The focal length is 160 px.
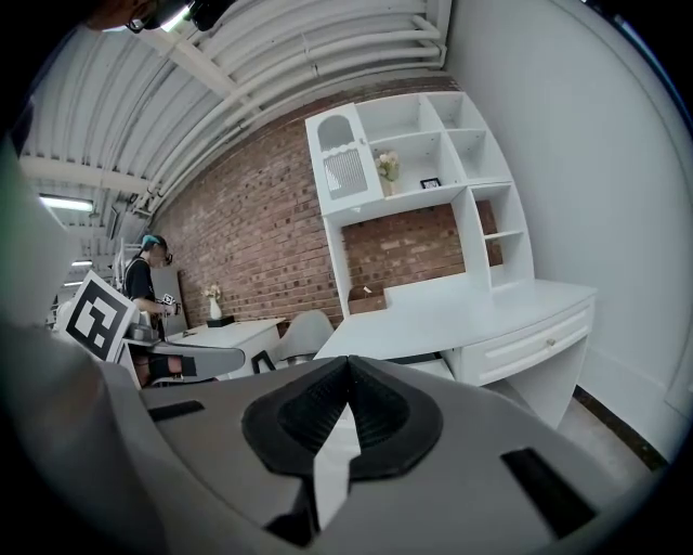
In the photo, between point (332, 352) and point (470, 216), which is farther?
point (470, 216)

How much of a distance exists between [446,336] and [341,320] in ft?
2.657

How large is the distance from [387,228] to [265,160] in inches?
48.09

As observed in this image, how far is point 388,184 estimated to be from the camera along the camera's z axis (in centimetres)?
82.3

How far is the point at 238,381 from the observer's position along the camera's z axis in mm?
64

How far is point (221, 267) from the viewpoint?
1368 mm

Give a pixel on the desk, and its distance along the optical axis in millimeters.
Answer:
[465, 315], 477 millimeters

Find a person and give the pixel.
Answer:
(142,283)

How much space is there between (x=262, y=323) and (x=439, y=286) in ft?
4.023

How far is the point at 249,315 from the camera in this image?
1.309 meters

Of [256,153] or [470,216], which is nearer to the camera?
[470,216]

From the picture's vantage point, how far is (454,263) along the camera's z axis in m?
0.934

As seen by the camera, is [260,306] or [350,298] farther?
[260,306]

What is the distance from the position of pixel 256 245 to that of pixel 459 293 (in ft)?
4.812

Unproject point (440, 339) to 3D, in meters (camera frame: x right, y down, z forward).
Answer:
(0.242, 0.166, 0.383)

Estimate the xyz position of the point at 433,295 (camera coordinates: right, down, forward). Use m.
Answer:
(0.464, 0.102, 0.828)

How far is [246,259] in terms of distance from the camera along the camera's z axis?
1281 mm

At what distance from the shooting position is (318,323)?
999 millimetres

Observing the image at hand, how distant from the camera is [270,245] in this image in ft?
3.984
